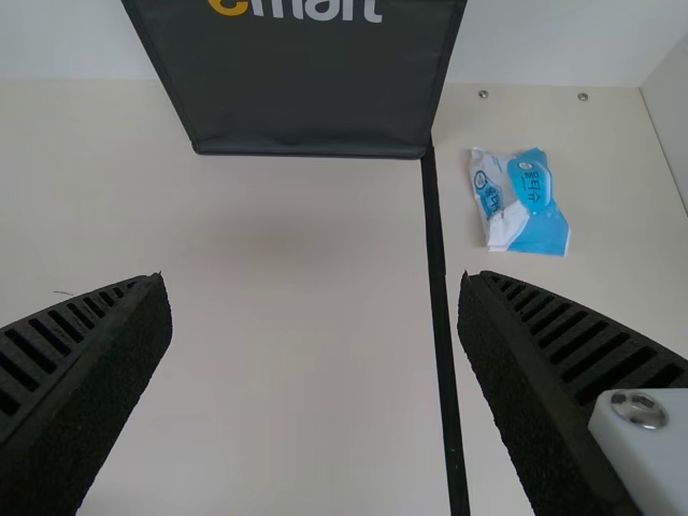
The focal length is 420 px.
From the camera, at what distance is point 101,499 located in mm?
375

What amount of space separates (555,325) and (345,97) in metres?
0.42

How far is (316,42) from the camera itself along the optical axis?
398 millimetres

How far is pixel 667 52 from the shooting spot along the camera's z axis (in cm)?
55.0

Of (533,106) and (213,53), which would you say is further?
(533,106)

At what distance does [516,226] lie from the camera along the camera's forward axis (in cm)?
45.4

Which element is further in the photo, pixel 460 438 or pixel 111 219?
pixel 111 219

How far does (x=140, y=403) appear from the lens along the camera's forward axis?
41.0 centimetres

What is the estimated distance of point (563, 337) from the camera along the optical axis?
8.2cm

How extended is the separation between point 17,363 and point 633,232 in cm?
58.6

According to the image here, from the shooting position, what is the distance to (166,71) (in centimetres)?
43.0

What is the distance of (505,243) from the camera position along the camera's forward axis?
461 mm

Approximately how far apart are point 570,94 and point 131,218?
24.02 inches

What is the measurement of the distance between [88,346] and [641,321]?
1.721 feet

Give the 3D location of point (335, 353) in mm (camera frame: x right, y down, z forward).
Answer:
(-9, 98, 434)

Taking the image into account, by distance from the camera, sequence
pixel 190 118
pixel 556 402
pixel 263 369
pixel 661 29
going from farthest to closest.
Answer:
pixel 661 29 → pixel 190 118 → pixel 263 369 → pixel 556 402

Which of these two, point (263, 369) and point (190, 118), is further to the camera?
point (190, 118)

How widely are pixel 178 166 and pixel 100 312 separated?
0.48 meters

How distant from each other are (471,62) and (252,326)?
17.82 inches

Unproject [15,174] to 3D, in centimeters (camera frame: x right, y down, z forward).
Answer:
(-41.4, -10.4, 52.5)

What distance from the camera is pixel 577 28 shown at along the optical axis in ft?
1.72

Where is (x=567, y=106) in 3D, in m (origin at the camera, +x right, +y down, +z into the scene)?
(0.310, -0.210, 0.583)

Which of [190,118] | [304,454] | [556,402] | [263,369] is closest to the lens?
[556,402]
